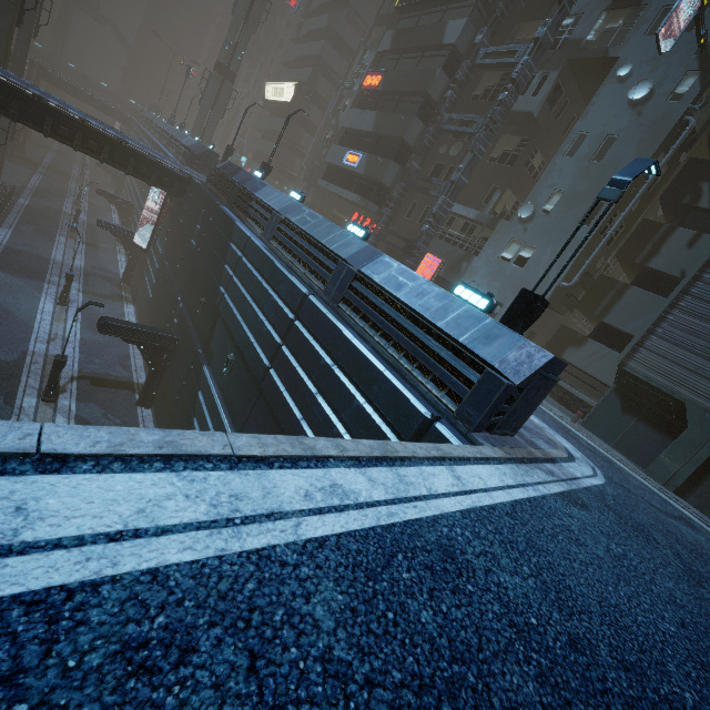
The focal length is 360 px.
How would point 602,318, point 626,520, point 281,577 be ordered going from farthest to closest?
point 602,318
point 626,520
point 281,577

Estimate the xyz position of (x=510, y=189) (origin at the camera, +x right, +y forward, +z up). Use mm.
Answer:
(10222, 23281, 10877)

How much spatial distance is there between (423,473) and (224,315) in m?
13.1

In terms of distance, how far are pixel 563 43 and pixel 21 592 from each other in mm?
29989

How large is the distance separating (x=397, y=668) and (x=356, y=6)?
2201 inches

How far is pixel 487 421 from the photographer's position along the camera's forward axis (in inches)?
273

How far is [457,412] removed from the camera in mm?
7082

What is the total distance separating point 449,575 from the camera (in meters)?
3.08

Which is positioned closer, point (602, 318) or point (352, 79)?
point (602, 318)

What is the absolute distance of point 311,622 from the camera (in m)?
2.11

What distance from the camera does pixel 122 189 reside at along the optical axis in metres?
51.8

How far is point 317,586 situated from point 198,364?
52.0 ft

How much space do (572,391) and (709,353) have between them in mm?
5918

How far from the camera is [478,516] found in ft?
13.8

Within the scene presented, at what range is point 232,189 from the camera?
63.0 feet

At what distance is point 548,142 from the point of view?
22.7m

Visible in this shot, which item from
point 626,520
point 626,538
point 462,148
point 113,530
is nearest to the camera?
point 113,530

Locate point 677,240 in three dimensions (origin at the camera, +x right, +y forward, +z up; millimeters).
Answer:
(14568, 16047, 5190)

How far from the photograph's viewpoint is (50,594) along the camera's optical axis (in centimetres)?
162

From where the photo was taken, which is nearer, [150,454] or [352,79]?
[150,454]

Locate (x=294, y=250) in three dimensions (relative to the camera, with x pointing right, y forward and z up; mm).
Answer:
(-2226, 13070, 3860)

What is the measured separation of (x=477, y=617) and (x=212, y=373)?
1497 centimetres

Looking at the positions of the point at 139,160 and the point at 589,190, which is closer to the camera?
the point at 589,190
